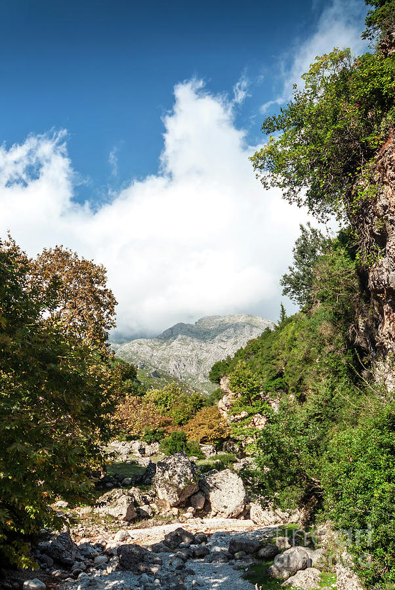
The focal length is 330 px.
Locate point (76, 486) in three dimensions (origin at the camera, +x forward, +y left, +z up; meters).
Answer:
(7.46, 2.75, -4.35)

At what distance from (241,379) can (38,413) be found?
43.1 meters

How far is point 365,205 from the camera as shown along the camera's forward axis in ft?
64.4

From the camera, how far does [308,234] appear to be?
5188cm

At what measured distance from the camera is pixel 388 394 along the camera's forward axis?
1392 cm

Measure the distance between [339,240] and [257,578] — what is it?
28.1 meters

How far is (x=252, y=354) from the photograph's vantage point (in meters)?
64.1

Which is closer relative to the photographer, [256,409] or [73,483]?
[73,483]

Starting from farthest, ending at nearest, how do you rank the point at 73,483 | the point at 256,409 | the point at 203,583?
the point at 256,409 → the point at 203,583 → the point at 73,483

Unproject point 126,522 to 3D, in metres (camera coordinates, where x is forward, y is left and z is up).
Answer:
(24.95, 5.41, -17.34)

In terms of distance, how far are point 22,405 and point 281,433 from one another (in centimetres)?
1342

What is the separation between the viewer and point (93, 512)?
25.2m

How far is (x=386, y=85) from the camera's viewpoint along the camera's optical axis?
17703 mm

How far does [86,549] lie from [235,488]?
51.2ft

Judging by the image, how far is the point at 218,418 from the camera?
49812 millimetres

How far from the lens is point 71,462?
25.2 feet

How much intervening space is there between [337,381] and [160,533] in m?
17.3

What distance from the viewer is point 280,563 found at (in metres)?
14.8

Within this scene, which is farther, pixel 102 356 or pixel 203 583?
pixel 102 356

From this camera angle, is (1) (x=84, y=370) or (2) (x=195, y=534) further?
(2) (x=195, y=534)

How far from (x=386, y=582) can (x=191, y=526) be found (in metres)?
21.0

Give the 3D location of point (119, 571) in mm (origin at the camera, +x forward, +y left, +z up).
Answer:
(16250, 3850, -13728)

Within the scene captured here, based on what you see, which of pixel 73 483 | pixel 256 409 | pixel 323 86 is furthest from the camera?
pixel 256 409
